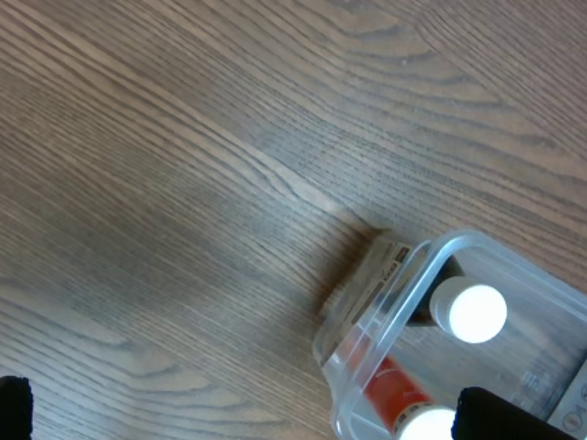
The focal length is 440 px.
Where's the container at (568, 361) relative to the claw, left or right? Right.
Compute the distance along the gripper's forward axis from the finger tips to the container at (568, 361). 20.8 centimetres.
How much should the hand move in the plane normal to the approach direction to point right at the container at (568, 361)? 26.5 centimetres right / 16.8 centimetres down.
